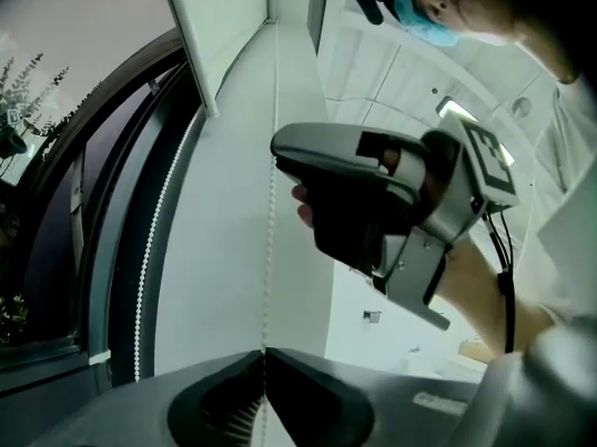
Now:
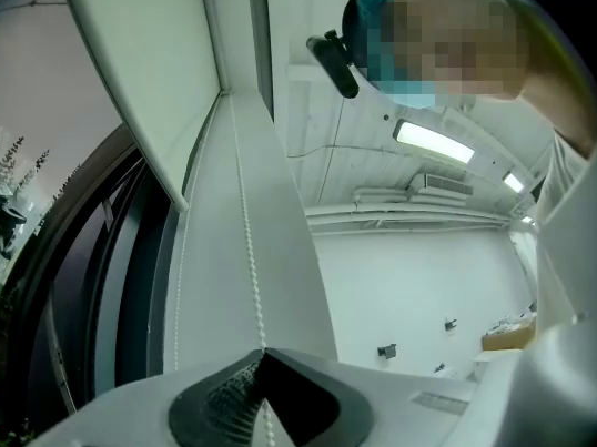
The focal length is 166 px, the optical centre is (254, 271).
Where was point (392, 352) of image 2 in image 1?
[376, 318]
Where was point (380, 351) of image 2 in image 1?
[365, 313]
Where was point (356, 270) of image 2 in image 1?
hidden
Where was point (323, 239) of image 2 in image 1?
hidden
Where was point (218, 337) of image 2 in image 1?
[235, 174]
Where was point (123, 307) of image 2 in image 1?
[158, 144]
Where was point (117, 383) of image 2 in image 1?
[136, 198]
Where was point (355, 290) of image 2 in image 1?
hidden
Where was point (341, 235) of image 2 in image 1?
hidden
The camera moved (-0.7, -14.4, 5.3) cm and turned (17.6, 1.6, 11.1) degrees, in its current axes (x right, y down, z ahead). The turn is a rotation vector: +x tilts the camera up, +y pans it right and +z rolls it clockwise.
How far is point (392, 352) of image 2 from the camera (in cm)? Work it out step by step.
In image 1: (376, 318)
Lens distortion: too large to triangulate
Estimated depth ≈ 127.8 cm
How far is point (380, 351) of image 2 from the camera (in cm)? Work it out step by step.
In image 1: (365, 313)
Lens distortion: too large to triangulate
Estimated depth ≈ 133.1 cm
